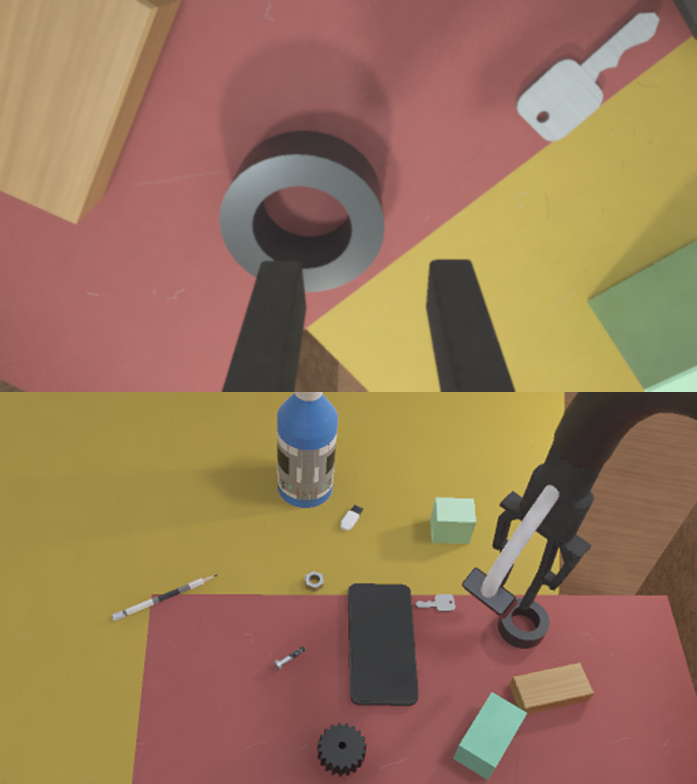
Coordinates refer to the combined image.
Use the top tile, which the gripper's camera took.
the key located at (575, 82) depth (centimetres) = 13
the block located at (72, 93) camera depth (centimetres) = 12
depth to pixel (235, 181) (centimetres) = 13
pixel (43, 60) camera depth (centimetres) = 11
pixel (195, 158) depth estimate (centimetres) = 15
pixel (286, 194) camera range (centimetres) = 16
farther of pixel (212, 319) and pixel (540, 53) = pixel (212, 319)
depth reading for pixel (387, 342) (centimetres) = 19
